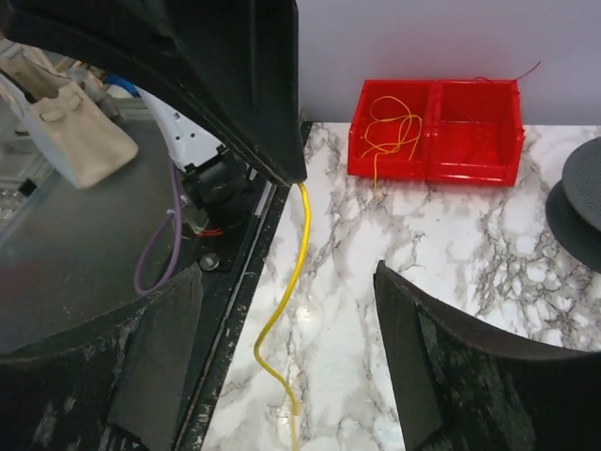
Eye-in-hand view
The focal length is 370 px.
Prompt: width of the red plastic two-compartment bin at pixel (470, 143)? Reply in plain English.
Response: The red plastic two-compartment bin at pixel (470, 143) is roughly 241 millimeters across.

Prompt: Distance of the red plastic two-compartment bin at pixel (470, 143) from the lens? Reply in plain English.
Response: The red plastic two-compartment bin at pixel (470, 143) sits 613 millimeters from the camera.

